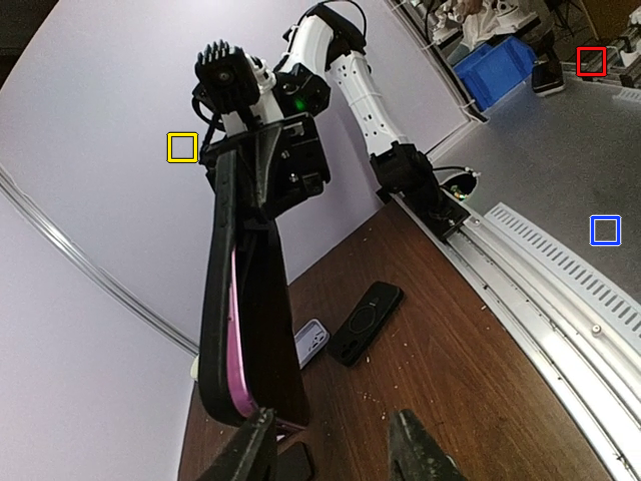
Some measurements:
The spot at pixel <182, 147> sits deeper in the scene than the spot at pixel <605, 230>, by 15.1 inches.
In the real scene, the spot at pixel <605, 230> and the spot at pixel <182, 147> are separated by 31.9 inches, point to point.
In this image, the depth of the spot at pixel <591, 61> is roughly 19.5 inches.
